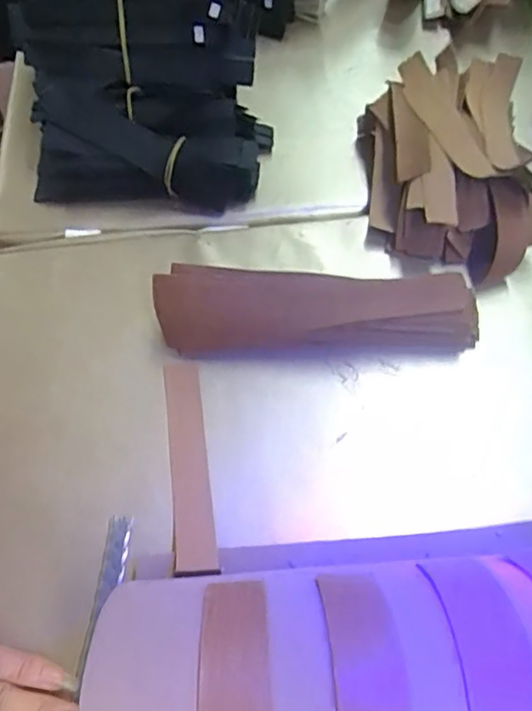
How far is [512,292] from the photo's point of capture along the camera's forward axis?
0.339 m

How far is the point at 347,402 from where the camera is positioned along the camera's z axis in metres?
0.305

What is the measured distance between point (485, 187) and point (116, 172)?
225 mm

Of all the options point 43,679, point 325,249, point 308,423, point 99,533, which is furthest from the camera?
point 325,249

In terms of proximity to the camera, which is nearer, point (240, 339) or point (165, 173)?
point (240, 339)

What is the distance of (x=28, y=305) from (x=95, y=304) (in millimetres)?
42

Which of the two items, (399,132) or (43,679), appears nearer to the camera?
(43,679)

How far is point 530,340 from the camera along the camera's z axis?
320 millimetres

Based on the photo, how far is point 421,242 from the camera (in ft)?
1.145

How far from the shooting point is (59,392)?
1.025 ft

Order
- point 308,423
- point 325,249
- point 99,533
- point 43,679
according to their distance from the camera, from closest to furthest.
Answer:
point 43,679 → point 99,533 → point 308,423 → point 325,249

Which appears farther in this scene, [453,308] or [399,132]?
[399,132]

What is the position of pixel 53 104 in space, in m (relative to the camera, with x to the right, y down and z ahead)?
(-0.140, -0.157, 0.397)

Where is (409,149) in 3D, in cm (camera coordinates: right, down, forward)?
(8.4, -11.6, 36.4)

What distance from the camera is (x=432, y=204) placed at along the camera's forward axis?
0.340m

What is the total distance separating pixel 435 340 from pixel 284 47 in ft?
0.927

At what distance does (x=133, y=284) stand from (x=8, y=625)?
0.207 meters

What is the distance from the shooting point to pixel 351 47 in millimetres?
473

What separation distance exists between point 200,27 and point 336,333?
0.212 m

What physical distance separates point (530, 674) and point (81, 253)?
0.337 m

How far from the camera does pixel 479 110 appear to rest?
0.402m

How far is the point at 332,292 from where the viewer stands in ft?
1.019

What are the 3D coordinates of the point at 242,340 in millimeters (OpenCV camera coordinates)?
(-14, -5, 317)
